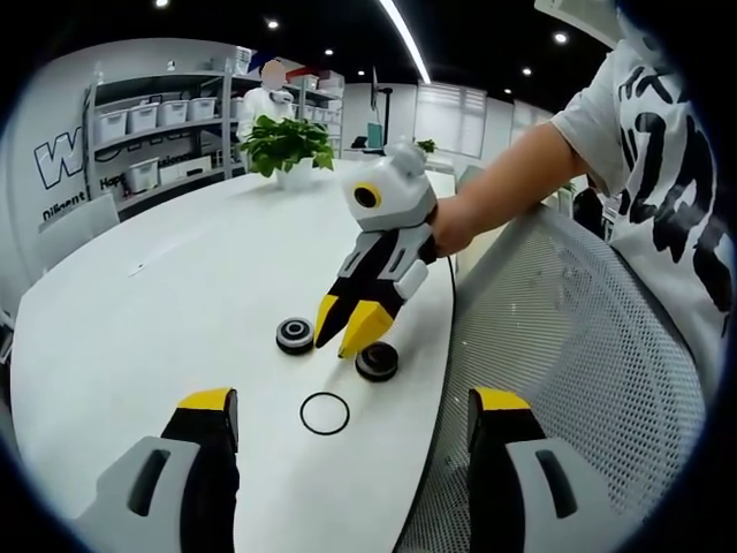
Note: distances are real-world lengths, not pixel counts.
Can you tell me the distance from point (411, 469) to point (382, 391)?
8.3cm

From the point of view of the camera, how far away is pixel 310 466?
148 mm

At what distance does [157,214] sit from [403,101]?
5.659 meters

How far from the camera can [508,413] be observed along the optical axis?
0.073m

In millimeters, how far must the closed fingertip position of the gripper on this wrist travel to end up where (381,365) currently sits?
110

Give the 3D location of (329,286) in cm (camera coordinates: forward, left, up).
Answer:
(35.6, 4.6, -0.9)

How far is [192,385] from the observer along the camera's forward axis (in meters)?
0.189

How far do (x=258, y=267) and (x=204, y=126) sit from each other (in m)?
2.448

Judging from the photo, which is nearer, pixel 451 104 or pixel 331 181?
pixel 331 181

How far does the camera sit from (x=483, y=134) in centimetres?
416.6

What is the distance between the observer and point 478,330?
282mm

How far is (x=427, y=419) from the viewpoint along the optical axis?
0.189 m

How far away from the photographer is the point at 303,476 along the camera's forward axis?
13.9 centimetres

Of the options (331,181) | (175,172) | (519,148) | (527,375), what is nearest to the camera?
(527,375)

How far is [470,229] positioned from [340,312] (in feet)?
0.560

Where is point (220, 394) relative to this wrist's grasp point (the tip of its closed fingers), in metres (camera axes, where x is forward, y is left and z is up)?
(-0.029, 0.066, 0.008)

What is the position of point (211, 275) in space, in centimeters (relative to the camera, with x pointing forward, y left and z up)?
(35.5, 25.1, 0.7)

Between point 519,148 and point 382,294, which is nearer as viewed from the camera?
point 382,294

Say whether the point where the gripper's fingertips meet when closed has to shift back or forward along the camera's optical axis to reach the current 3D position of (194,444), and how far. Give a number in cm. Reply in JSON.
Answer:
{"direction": "back", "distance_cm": 6.6}

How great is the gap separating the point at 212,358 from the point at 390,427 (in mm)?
198

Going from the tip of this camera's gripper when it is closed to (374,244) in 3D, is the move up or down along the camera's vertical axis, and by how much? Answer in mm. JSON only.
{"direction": "up", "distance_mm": 93}

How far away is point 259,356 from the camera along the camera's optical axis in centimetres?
23.7

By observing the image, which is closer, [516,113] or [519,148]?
[519,148]

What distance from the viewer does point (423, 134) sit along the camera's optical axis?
465.5 cm

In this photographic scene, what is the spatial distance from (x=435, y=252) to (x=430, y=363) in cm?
12.0

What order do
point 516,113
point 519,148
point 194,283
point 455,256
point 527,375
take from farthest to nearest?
1. point 516,113
2. point 455,256
3. point 194,283
4. point 519,148
5. point 527,375

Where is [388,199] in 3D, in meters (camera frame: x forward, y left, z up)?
(0.202, -0.024, 0.069)
